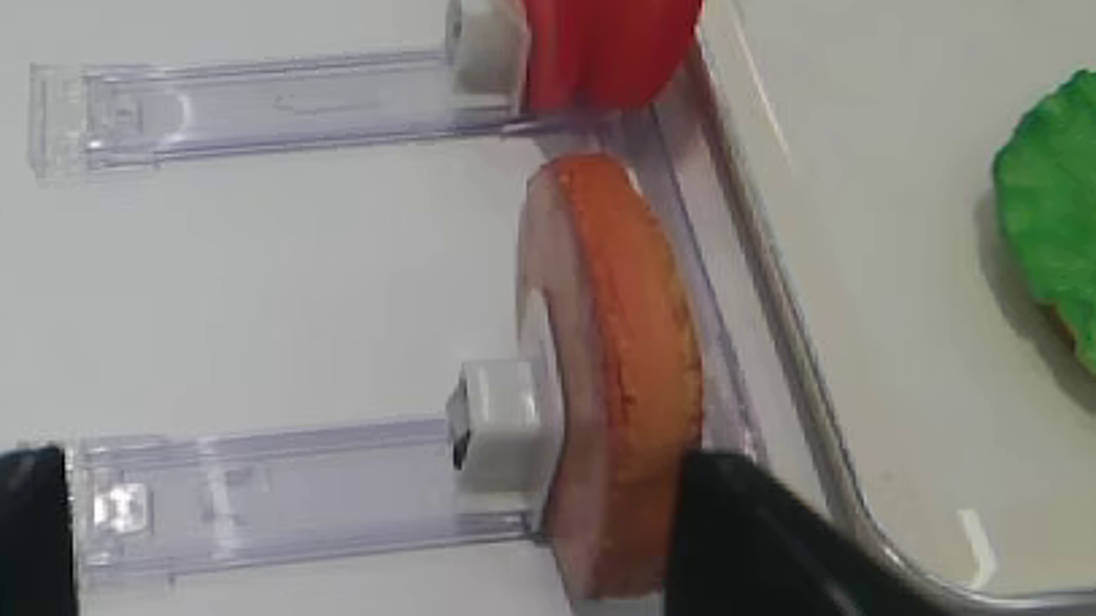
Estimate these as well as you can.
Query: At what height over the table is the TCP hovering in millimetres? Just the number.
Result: 200
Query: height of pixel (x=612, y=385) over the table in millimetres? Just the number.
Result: 88
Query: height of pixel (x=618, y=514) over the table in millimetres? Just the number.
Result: 69
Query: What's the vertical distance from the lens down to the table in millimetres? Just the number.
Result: 314
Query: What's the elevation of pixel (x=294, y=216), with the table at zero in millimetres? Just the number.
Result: 0
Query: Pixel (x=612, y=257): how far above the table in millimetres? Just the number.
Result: 97
